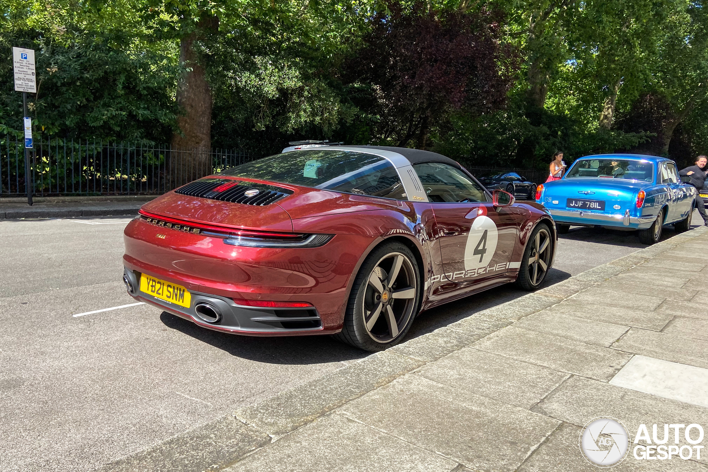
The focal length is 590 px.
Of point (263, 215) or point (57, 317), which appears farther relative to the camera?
point (57, 317)

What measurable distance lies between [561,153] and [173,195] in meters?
12.2

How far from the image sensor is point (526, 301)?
525 cm

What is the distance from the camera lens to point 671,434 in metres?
2.77

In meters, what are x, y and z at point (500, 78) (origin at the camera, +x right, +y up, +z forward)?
(5.57, 6.01, 22.33)

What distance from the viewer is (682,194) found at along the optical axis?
1263cm

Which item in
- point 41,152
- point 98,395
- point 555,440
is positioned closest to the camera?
point 555,440

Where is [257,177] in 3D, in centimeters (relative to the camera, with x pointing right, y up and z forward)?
(-70, 43, 428)

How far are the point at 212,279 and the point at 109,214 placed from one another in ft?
36.2

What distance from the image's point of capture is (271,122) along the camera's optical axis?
61.8 ft

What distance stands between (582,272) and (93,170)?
12.8m

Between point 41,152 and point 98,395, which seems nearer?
point 98,395

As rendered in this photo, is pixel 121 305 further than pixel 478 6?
No

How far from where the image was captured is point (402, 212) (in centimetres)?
427

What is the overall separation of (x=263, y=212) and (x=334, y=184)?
0.70 meters

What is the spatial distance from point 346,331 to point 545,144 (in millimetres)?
29358

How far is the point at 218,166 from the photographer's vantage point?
18.7 metres

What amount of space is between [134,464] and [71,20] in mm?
17807

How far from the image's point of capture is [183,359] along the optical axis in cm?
383

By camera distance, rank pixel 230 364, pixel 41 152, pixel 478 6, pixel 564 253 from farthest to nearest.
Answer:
pixel 478 6 → pixel 41 152 → pixel 564 253 → pixel 230 364

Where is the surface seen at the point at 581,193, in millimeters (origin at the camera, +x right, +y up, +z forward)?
(4211, 785, 10828)

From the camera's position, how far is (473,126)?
3117 cm

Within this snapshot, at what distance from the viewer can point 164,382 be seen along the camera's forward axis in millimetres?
3434
